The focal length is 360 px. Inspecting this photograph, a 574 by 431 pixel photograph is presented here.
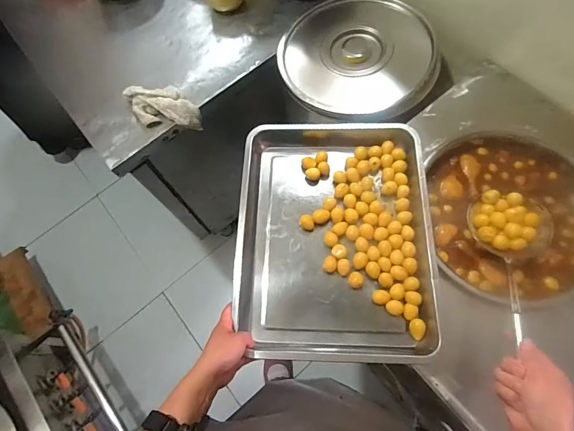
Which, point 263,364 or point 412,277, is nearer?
point 412,277

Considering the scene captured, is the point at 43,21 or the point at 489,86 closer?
the point at 489,86

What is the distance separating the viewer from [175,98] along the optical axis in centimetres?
83.3

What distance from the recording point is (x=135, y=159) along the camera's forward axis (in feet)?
2.79

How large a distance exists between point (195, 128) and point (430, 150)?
0.54 m

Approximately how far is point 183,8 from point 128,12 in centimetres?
19.7

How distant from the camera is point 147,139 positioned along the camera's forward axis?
84.4 cm

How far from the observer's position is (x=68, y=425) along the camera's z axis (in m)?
1.07

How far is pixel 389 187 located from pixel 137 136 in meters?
0.59

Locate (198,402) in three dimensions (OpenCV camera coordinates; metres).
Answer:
(-0.116, 0.246, 0.473)

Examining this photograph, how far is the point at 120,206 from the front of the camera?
174.0 cm

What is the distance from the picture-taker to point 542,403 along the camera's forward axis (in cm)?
43.0

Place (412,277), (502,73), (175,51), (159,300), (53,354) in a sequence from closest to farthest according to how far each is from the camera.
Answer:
(412,277), (502,73), (175,51), (53,354), (159,300)

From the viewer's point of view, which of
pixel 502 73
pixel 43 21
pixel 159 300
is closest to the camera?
pixel 502 73

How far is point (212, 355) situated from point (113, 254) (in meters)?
1.41

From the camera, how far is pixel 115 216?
173.6 cm

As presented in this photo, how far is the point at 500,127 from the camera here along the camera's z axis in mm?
788

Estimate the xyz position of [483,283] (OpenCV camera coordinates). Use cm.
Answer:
(36.2, 12.5, 66.3)

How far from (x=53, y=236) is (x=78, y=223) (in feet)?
0.38

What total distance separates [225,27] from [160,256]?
118.8 cm

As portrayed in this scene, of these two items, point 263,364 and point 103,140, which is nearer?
point 103,140

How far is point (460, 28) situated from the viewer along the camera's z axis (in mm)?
884

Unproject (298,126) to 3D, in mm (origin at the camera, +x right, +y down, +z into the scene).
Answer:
(24, -185, 749)
